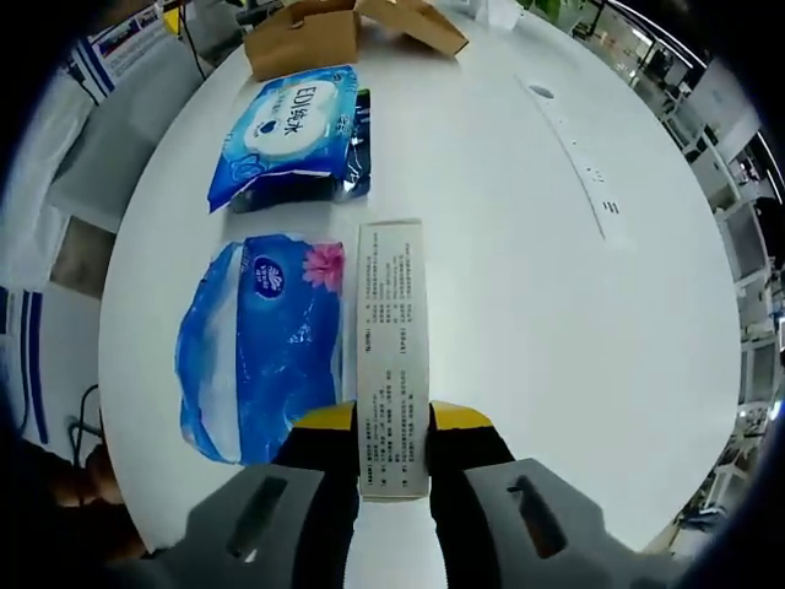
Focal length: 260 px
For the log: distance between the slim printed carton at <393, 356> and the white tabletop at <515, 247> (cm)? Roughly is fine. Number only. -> 14
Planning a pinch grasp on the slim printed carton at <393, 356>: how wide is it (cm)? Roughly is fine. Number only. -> 3
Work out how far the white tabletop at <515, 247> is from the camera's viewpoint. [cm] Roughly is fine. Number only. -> 18
